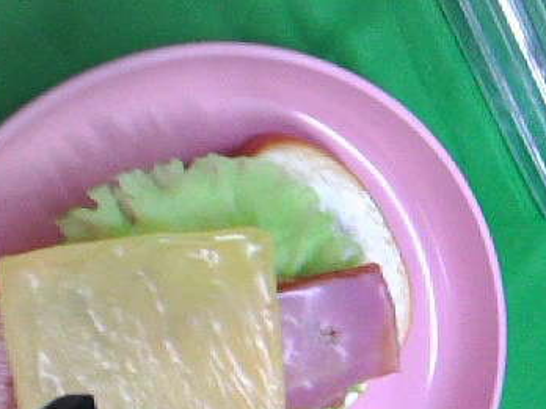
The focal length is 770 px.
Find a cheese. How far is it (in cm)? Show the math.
Pixel: (156, 325)
Edge pixels: (15, 394), (281, 360)
Apparent span = √((281 − 15)² + (394 − 360)²) = 268 px
Physical span ≈ 8.1 cm
Distance from the camera = focal length × physical span ÷ apparent span = 770 × 8.1 ÷ 268 = 23.3 cm
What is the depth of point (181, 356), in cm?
24.3
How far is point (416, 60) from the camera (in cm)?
30.5
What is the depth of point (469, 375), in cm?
30.6
